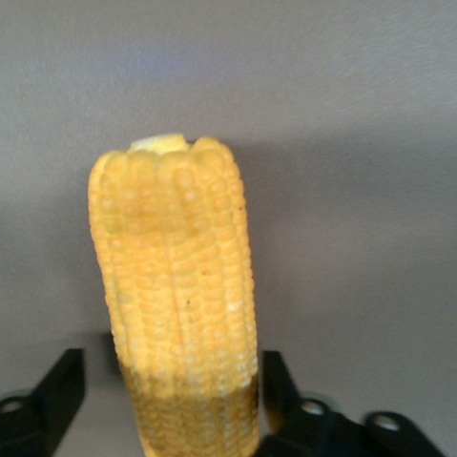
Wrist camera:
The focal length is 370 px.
the corn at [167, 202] distance (gripper tips):
9.2 centimetres.
